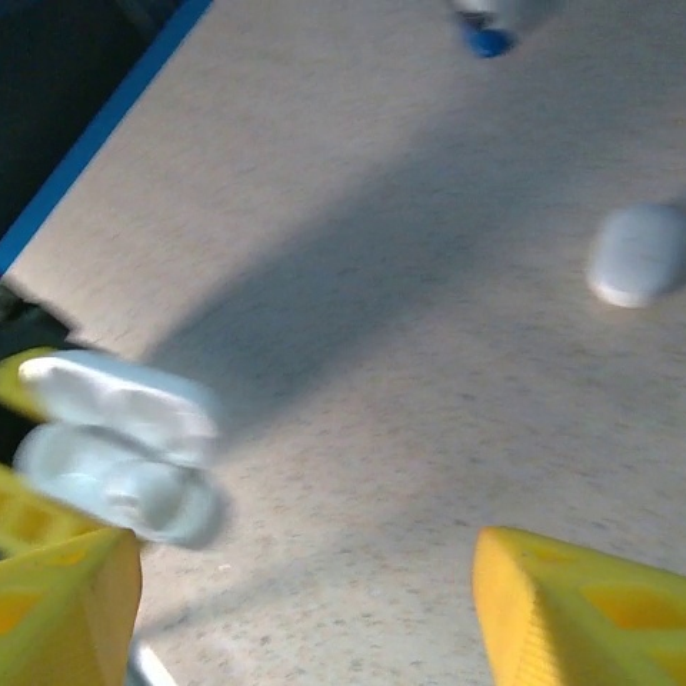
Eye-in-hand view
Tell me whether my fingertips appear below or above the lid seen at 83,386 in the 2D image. below
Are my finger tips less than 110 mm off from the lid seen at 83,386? yes
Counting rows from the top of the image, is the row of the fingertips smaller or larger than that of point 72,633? smaller
